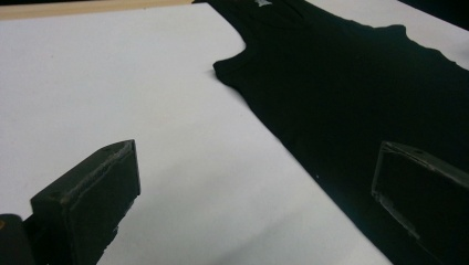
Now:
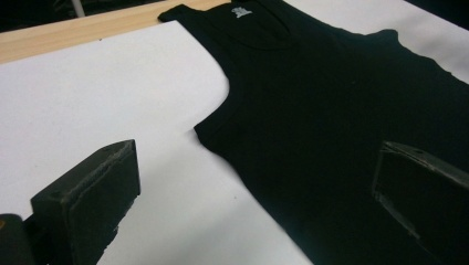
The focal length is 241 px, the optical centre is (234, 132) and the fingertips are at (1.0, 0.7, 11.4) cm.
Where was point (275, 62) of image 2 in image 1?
[288, 36]
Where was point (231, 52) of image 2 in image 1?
[251, 26]
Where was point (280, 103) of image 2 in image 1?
[289, 61]
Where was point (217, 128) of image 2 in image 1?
[232, 68]
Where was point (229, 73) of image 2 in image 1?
[247, 39]
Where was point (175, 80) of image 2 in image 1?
[202, 38]
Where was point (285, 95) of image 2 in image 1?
[294, 57]
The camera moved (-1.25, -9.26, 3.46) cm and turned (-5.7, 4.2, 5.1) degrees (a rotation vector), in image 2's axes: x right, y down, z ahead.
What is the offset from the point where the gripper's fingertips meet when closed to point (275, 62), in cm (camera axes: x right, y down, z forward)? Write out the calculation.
In image 1: (288, 36)
Lens distortion: small
Without the rotation = (288, 36) rotated by (5.7, -4.2, -5.1) degrees = (262, 5)
Disparity in y = 5 - 62 = -57 px
Pixels from centre = 5 - 132 = -127 px
Depth = (focal length * move down - pixels from centre * move ahead) / disparity = (241 * (-9.26) - (-127) * 3.46) / (-57) = (-2231.66 - (-439.42)) / (-57) = -1792.24 / (-57) = 31.4 cm
Right of the camera = (x - centre x) * depth / focal length = (275 - 234) * 31.4 / 241 = 5.3 cm
Down from the camera = (y - centre y) * depth / focal length = (62 - 132) * 31.4 / 241 = -9.1 cm
From the fingertips = (right, down, depth) - fingertips = (5.3, -9.1, 31.4) - (1.0, 0.7, 11.4) = (4.3, -9.8, 20.0) cm
Would the fingertips close on that exact spot? no
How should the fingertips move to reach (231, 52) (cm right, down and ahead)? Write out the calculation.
In image 1: (251, 26)
Lens distortion: small
Without the rotation = (251, 26) rotated by (5.7, -4.2, -5.1) degrees = (223, -4)
Disparity in y = -4 - 52 = -56 px
Pixels from centre = -4 - 132 = -136 px
Depth = (focal length * move down - pixels from centre * move ahead) / disparity = (241 * (-9.26) - (-136) * 3.46) / (-56) = (-2231.66 - (-470.56)) / (-56) = -1761.1 / (-56) = 31.4 cm
Right of the camera = (x - centre x) * depth / focal length = (231 - 234) * 31.4 / 241 = -0.4 cm
Down from the camera = (y - centre y) * depth / focal length = (52 - 132) * 31.4 / 241 = -10.4 cm
From the fingertips = (right, down, depth) - fingertips = (-0.4, -10.4, 31.4) - (1.0, 0.7, 11.4) = (-1.4, -11.1, 20.0) cm
Would the fingertips close on that exact spot? no
